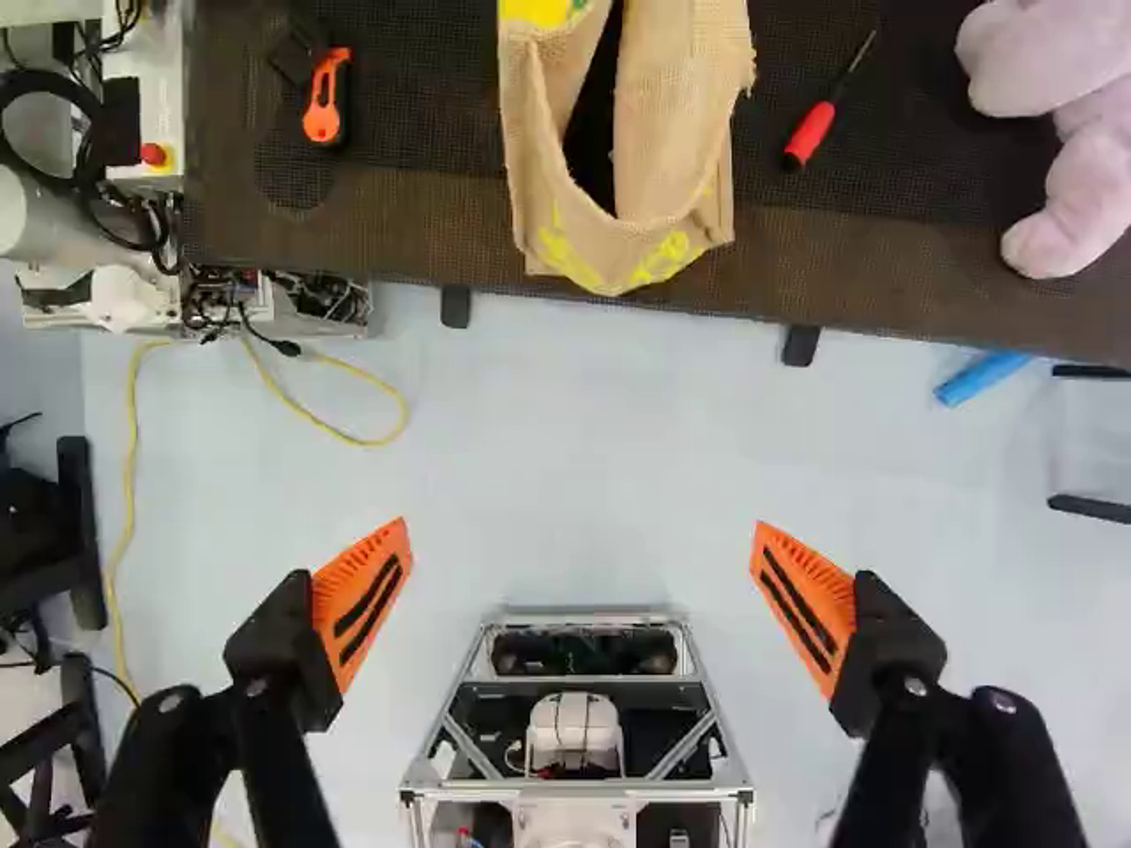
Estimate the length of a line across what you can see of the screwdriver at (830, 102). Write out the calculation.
True size ≈ 16.7 cm
Endpoints: (787, 168), (877, 33)
Size in pixels = √((877 - 787)² + (168 - 33)²) = 162 px
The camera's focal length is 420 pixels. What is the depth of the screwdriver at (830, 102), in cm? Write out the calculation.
Depth = focal length · true size / size in pixels = 420 · 16.7 / 162 = 43.3 cm
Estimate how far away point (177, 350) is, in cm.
110.0
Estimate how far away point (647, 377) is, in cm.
109.9
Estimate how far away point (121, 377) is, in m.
1.11
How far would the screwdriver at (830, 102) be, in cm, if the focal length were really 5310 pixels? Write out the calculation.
Depth = focal length · true size / size in pixels = 5310 · 16.7 / 162 = 547.4 cm
